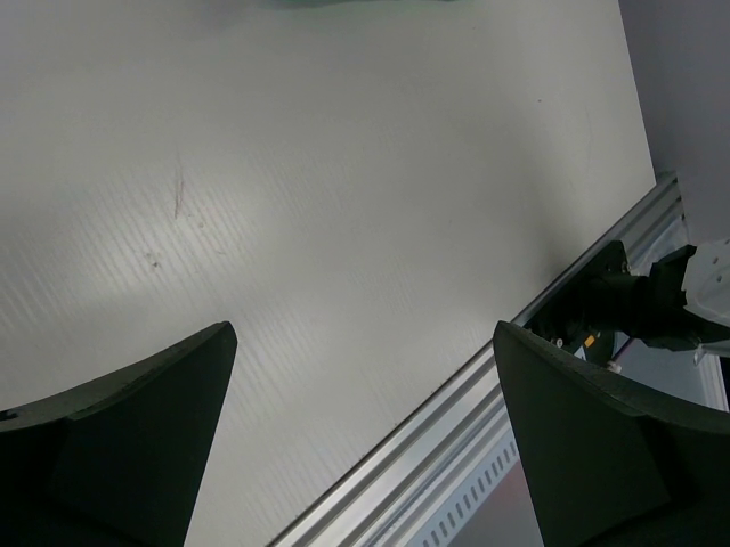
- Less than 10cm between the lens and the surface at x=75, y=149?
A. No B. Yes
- A. No
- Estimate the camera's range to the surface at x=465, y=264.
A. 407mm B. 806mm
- A. 407mm
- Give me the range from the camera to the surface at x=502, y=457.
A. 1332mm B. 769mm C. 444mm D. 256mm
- C. 444mm
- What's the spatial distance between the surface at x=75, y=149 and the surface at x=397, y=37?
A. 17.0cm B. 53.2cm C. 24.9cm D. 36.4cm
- C. 24.9cm
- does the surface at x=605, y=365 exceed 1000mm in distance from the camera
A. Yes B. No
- B. No
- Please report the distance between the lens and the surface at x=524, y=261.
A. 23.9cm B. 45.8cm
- B. 45.8cm
